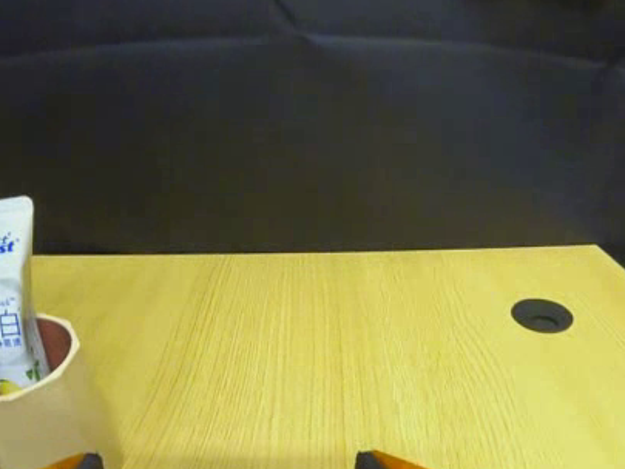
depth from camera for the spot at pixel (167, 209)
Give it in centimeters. about 48 cm
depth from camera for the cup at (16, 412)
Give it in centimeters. about 16 cm
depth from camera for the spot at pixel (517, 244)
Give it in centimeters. about 51 cm
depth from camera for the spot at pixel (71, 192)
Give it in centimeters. about 46 cm
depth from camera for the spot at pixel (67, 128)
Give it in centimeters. about 41 cm
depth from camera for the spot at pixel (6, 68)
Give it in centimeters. about 36 cm
